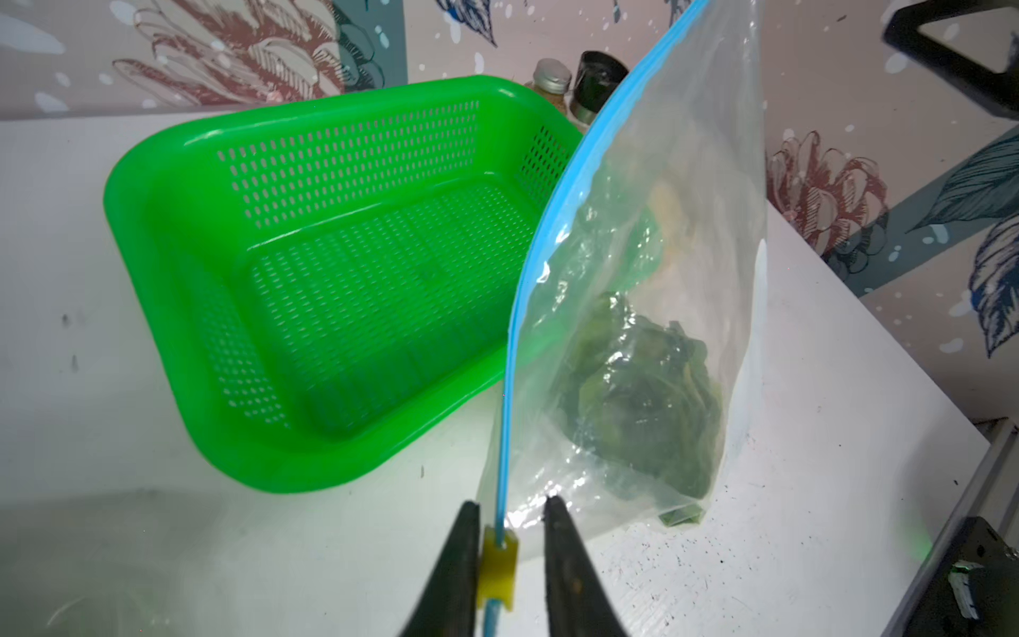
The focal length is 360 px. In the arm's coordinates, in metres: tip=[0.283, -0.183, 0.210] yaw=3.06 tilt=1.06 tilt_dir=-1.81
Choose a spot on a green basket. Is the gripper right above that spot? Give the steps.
Green basket: at (324, 231)
Spot straight below the gripper: (431, 540)
Error right in the image ≈ -0.132 m
Error up in the image ≈ 0.243 m
Image right, in the arm's axes = (cos(yaw), sin(yaw)) = (cos(3.06), sin(3.06)) = (-0.997, 0.082)
Image up, in the arm's axes = (-sin(yaw), cos(yaw)) = (-0.082, -0.997)
Move = error right × image right + error up × image up = -0.132 × (-0.997, 0.082) + 0.243 × (-0.082, -0.997) = (0.112, -0.253) m
Goal = tip + move = (0.283, -0.183) + (0.112, -0.253) = (0.395, -0.436) m
Length of the move = √(0.112² + (-0.253)²) = 0.277 m
Lined up (within 0.02 m)? 0.277 ≥ 0.02, so no
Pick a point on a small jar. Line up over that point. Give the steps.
Small jar: at (550, 85)
Spot straight below the gripper: (431, 540)
Error right in the image ≈ 0.074 m
Error up in the image ≈ 0.400 m
Image right, in the arm's axes = (cos(yaw), sin(yaw)) = (cos(3.06), sin(3.06)) = (-0.997, 0.082)
Image up, in the arm's axes = (-sin(yaw), cos(yaw)) = (-0.082, -0.997)
Move = error right × image right + error up × image up = 0.074 × (-0.997, 0.082) + 0.400 × (-0.082, -0.997) = (-0.107, -0.393) m
Goal = tip + move = (0.283, -0.183) + (-0.107, -0.393) = (0.176, -0.576) m
Length of the move = √((-0.107)² + (-0.393)²) = 0.407 m
Lined up already (within 0.02 m)? 0.407 ≥ 0.02, so no
